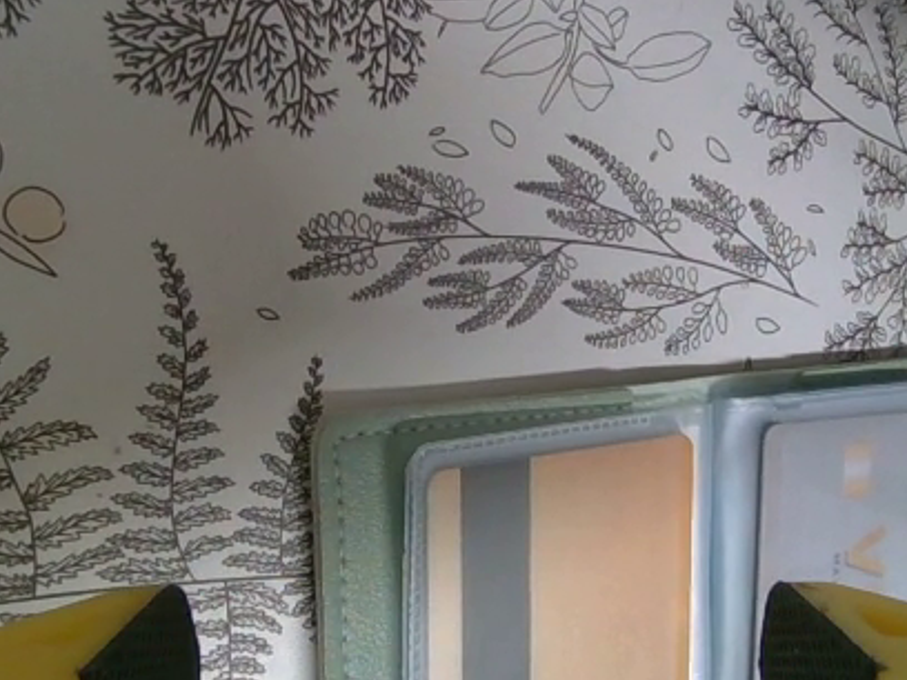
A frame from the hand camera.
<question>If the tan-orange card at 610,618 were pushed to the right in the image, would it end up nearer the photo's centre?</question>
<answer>no</answer>
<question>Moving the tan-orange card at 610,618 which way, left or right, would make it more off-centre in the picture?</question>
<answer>right</answer>
